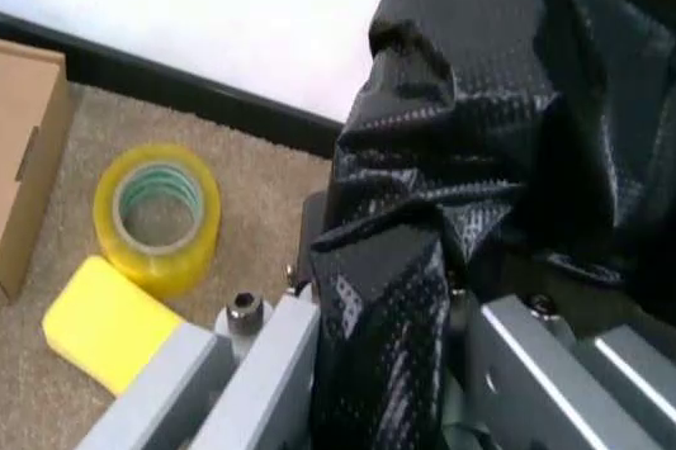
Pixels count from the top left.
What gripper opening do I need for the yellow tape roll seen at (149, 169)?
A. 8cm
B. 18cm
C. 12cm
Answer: C.
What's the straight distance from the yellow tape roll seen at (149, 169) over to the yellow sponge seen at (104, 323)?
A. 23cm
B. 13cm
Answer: B.
